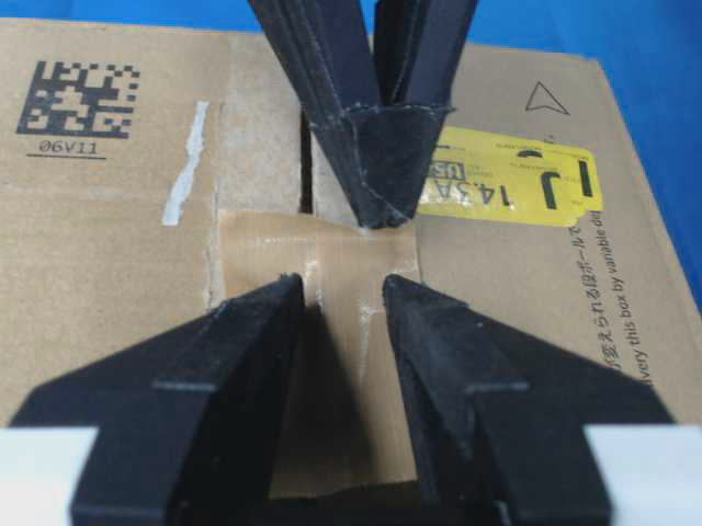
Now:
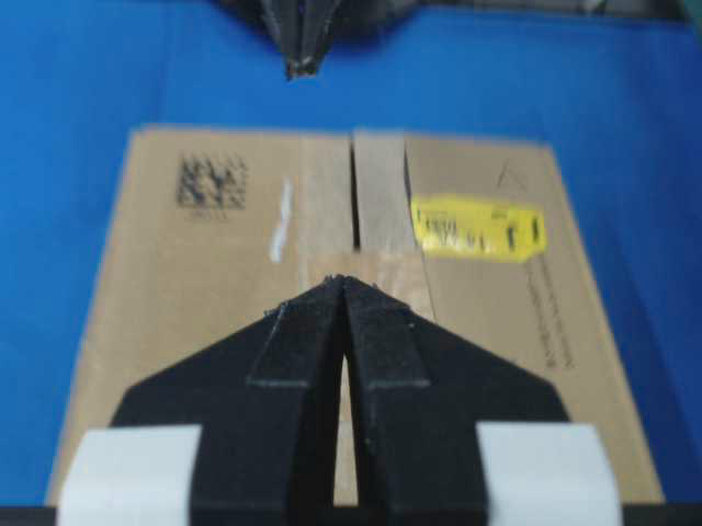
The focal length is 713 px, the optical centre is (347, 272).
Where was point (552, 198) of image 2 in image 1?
[607, 130]
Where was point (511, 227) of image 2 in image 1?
[549, 173]
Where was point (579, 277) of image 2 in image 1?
[656, 254]
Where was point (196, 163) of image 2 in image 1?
[56, 65]
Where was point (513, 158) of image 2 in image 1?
[548, 69]
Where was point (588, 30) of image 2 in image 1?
out of view
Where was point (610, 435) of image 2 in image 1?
out of view
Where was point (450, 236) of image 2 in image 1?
[455, 183]
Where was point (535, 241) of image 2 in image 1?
[586, 195]
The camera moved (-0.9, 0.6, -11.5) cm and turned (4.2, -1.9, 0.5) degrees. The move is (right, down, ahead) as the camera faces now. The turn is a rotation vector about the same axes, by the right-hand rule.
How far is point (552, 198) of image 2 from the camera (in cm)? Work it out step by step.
Same point in image 1: (607, 130)
Lens distortion: small
Without the rotation = (607, 130) rotated by (-4.2, 1.9, -0.5) degrees = (630, 180)
Parallax in x = 630 - 552 = 78 px
Pixels from centre = 630 - 347 = 283 px
Depth = (focal length × move right - pixels from centre × move ahead) / parallax = (713 × (-0.9) - 283 × (-11.5)) / 78 = (-641.7 - (-3254.5)) / 78 = 2612.8 / 78 = 33.5 cm
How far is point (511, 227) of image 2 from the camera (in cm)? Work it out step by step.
Same point in image 1: (549, 173)
Lens distortion: small
Without the rotation = (549, 173) rotated by (-4.2, 1.9, -0.5) degrees = (573, 223)
Parallax in x = 573 - 511 = 62 px
Pixels from centre = 573 - 347 = 226 px
Depth = (focal length × move right - pixels from centre × move ahead) / parallax = (713 × (-0.9) - 226 × (-11.5)) / 62 = (-641.7 - (-2599)) / 62 = 1957.3 / 62 = 31.6 cm
